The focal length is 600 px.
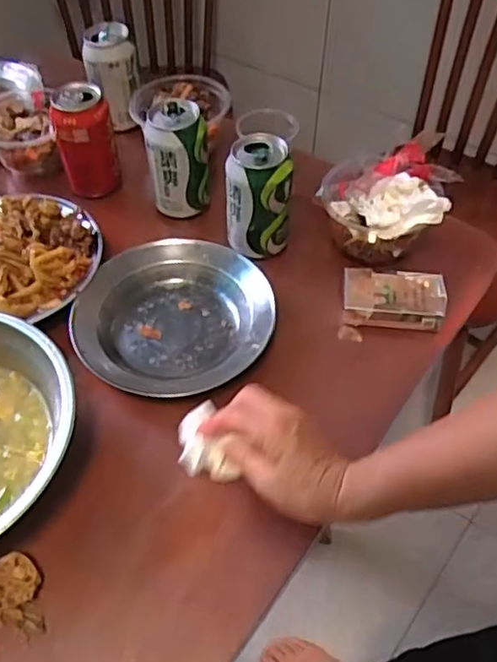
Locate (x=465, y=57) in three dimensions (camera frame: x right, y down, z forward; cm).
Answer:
(42.3, -53.4, 124.4)

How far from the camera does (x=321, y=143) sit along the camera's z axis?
1674mm

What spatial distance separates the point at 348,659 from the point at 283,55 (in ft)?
4.510

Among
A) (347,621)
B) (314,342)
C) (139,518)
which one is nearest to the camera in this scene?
(139,518)

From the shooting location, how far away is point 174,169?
0.637 meters

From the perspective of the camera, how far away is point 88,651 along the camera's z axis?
0.407m

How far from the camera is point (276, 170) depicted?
1.900ft

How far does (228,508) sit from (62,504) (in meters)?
0.135

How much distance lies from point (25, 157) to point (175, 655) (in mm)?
570

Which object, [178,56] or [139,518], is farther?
[178,56]

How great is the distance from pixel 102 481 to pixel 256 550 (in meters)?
0.138

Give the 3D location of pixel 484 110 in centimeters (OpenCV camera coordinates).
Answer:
(48.6, -45.5, 131.0)

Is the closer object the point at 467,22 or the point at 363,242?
the point at 363,242

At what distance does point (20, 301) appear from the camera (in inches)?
22.92

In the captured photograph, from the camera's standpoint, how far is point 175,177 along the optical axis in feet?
2.122

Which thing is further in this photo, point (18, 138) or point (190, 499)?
point (18, 138)

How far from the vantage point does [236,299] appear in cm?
59.3

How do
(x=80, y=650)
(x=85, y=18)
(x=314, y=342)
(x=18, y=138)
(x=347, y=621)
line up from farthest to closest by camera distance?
(x=85, y=18) > (x=347, y=621) > (x=18, y=138) > (x=314, y=342) > (x=80, y=650)

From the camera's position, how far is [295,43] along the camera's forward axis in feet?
4.982

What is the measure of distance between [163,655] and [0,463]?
0.198 metres

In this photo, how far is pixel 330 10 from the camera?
4.663ft

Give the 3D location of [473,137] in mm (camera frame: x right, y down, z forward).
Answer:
(479, -412, 1350)

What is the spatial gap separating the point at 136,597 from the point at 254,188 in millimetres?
373
